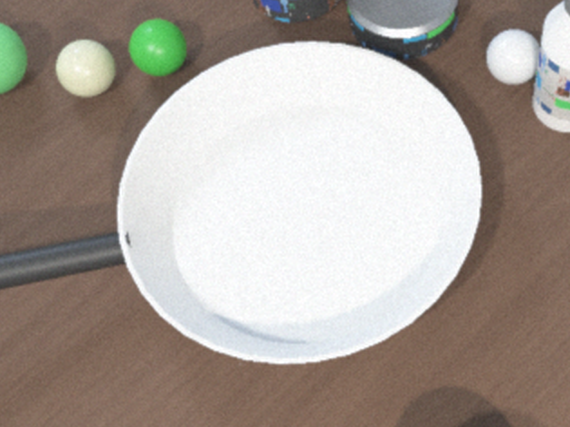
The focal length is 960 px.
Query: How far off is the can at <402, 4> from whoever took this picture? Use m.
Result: about 0.704 metres
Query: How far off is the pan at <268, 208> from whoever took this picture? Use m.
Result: about 0.674 metres
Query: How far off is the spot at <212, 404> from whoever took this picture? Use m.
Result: about 0.619 metres
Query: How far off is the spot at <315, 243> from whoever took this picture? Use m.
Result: about 0.657 metres
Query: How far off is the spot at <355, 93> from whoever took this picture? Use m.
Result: about 0.695 metres
